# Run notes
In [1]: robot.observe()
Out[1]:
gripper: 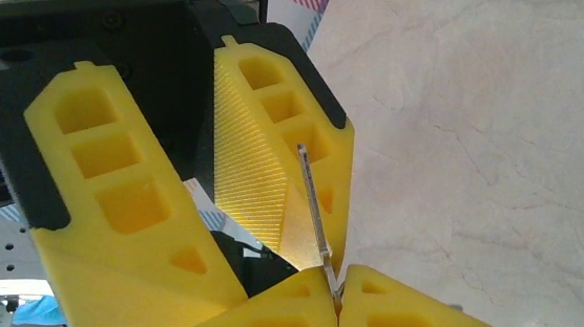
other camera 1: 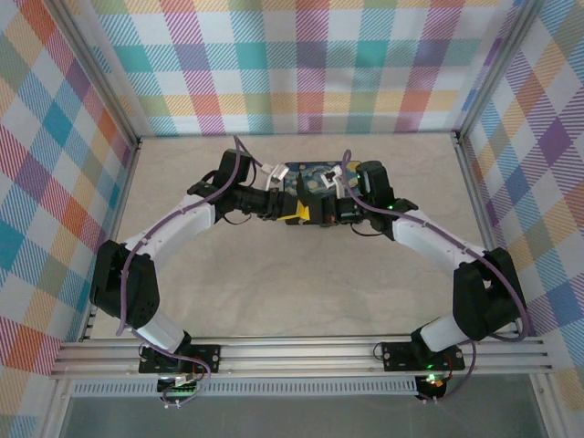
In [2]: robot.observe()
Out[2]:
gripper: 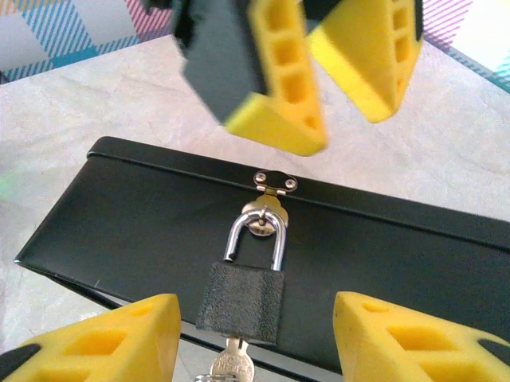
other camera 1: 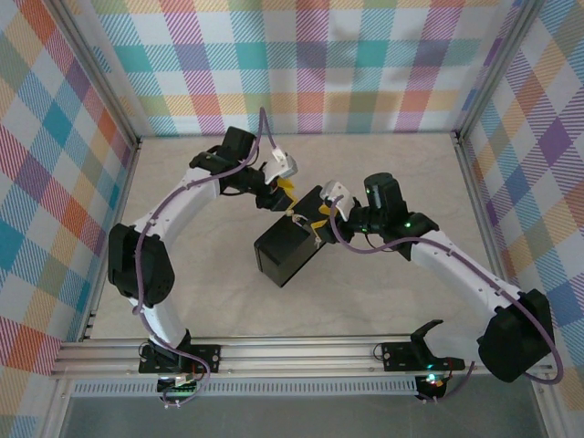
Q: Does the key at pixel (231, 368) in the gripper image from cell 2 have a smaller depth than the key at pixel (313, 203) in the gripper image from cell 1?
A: no
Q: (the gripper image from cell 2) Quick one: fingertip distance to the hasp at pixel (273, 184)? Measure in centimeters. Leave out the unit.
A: 8.0
